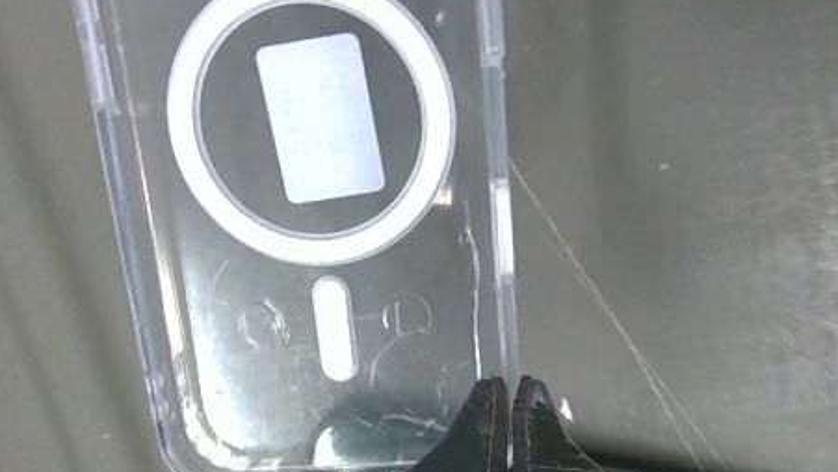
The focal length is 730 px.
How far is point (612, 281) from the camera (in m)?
0.187
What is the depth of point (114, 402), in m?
0.212
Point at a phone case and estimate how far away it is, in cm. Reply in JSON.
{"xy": [288, 21], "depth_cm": 16.8}
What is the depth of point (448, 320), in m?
0.190
